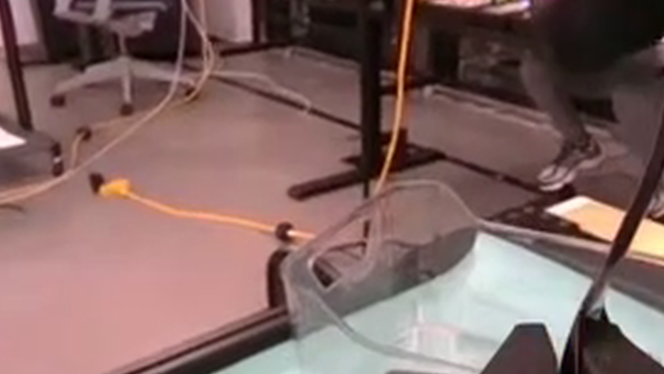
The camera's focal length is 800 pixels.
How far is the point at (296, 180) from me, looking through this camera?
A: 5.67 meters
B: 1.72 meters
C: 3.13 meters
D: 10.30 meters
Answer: C
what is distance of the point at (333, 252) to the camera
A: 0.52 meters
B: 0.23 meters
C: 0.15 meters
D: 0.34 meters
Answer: A
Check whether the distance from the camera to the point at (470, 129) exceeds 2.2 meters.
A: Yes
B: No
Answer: A
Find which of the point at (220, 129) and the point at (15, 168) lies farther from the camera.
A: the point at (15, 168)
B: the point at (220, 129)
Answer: B
